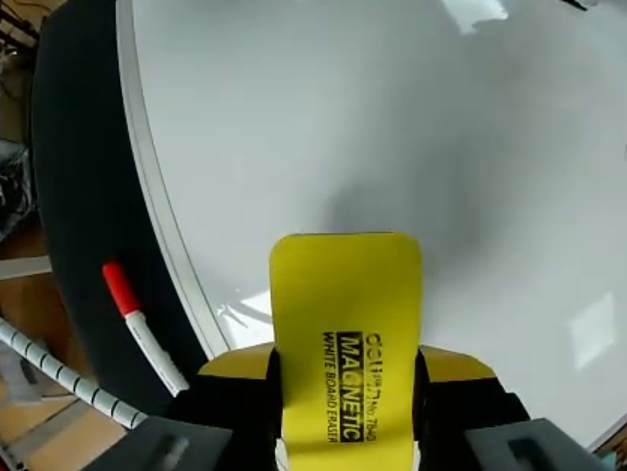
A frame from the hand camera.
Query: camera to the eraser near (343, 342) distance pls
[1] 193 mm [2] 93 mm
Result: [2]
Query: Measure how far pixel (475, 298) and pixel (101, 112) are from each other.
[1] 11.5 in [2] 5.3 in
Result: [1]
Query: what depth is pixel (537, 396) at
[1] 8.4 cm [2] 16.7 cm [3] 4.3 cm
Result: [2]
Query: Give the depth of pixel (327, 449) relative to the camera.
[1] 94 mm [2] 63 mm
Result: [1]
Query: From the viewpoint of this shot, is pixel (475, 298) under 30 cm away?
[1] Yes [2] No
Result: [1]
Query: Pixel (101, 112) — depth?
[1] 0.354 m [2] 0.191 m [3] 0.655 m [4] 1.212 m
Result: [2]
